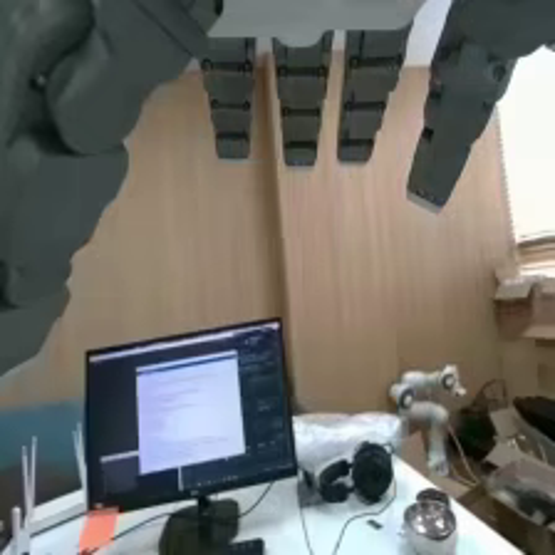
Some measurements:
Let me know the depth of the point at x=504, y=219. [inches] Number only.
125.9
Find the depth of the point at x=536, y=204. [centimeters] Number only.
290.0
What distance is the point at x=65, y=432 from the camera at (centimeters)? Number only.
206.2
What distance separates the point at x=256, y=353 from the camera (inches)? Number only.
37.3
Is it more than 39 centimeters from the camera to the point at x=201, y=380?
Yes.
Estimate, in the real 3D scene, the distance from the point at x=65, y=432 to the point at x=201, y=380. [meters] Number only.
1.663
